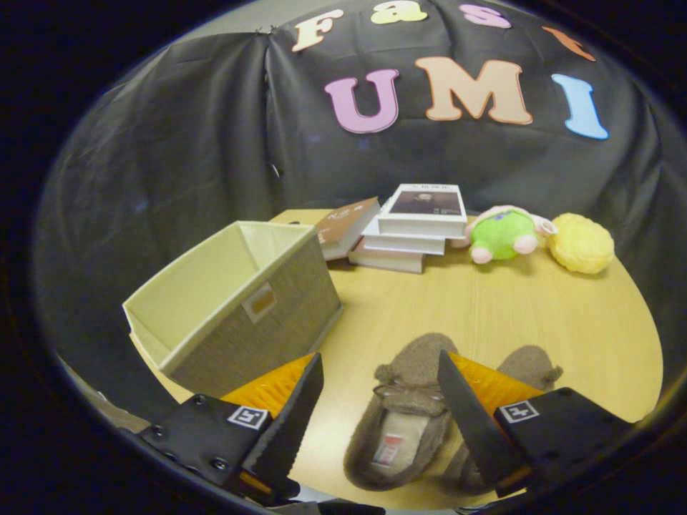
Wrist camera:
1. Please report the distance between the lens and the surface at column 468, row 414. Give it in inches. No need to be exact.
3 in.
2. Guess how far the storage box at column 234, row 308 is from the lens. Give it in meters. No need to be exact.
0.20 m.
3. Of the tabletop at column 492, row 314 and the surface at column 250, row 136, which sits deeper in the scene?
The surface at column 250, row 136.
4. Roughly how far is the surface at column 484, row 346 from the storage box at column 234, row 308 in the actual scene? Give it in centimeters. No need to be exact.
31 cm.
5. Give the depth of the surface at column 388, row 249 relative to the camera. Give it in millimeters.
465 mm.
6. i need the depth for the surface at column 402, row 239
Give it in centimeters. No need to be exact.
44 cm.
